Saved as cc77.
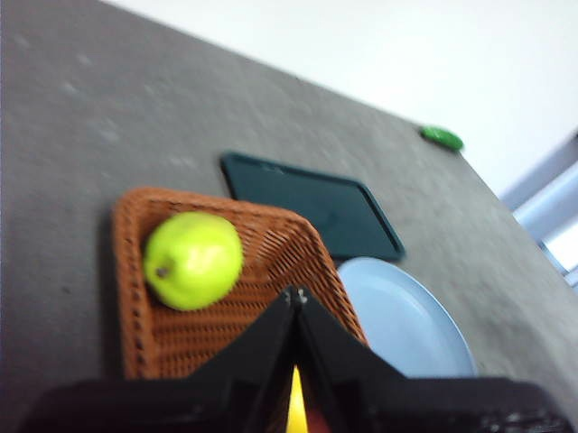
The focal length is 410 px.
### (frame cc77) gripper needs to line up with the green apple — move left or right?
left

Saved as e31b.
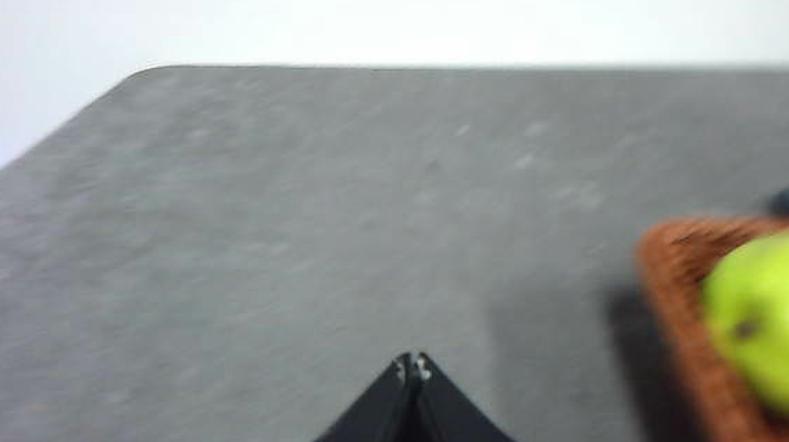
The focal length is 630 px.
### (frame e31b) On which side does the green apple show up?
right

